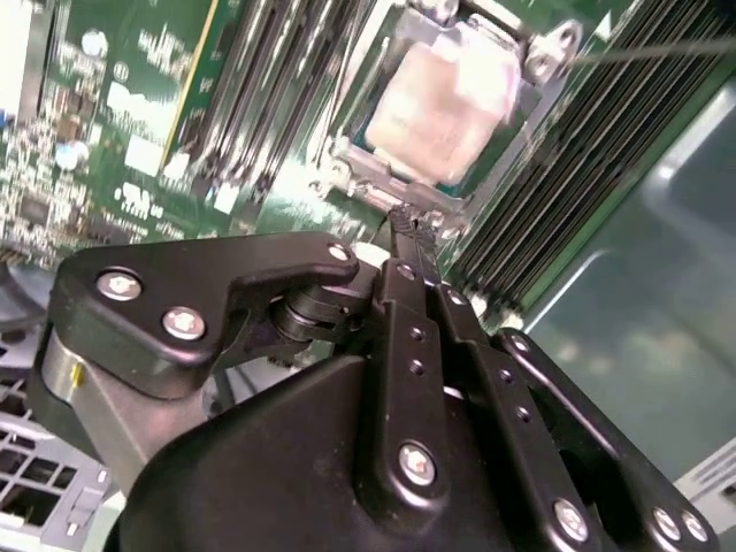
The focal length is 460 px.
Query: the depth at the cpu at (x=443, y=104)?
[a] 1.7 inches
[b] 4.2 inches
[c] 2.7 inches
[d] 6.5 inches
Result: d
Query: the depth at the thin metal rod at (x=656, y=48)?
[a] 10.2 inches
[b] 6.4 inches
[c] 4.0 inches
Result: b
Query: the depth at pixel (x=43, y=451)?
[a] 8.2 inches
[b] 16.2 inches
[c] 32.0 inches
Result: a
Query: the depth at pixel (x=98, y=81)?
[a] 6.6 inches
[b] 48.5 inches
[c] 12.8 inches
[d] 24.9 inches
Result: a
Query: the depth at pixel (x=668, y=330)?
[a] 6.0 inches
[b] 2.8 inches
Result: a
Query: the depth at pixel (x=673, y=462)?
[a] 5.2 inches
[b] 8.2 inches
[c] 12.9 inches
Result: a
